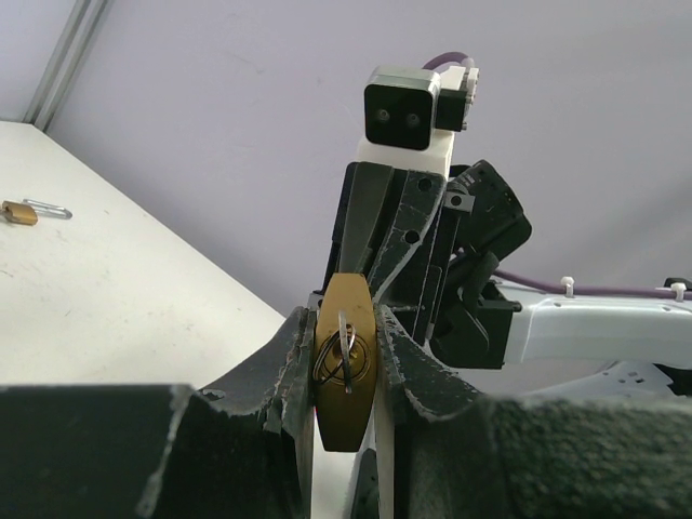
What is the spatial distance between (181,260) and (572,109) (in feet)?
2.013

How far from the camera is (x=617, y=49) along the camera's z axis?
57.7 cm

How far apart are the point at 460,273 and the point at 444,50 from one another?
0.438 m

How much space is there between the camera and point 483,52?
0.606 m

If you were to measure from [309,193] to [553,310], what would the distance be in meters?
0.447

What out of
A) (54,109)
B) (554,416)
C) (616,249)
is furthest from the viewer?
(54,109)

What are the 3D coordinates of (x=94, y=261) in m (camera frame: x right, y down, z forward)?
(-0.306, -0.003, 0.511)

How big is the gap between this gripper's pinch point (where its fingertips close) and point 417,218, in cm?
9.9

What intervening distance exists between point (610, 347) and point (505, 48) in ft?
1.485

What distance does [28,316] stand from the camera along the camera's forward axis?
1.276ft

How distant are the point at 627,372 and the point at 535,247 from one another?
0.906ft

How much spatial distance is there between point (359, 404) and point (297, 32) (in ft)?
2.187

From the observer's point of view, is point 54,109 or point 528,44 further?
point 54,109

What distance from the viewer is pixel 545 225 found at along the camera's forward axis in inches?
25.11

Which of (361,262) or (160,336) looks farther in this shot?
(160,336)

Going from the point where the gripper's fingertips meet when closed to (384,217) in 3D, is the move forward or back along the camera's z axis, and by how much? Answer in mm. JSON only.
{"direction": "forward", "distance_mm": 88}

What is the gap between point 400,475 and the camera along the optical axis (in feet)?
0.223

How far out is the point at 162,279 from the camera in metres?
0.568

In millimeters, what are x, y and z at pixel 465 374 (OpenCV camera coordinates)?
(205, 191, 729)

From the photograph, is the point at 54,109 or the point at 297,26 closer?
the point at 297,26

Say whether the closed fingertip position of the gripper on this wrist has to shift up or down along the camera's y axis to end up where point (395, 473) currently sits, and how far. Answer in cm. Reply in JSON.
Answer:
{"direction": "down", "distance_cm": 1.8}

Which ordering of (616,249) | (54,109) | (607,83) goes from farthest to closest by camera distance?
(54,109) > (616,249) > (607,83)

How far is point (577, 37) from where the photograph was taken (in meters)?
0.581

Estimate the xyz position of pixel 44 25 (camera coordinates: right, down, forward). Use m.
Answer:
(-0.459, -0.362, 0.638)

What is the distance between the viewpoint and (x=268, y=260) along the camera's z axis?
0.726m

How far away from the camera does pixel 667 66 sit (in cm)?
57.1

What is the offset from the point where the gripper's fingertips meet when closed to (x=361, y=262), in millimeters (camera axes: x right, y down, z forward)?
(8, -19, 76)
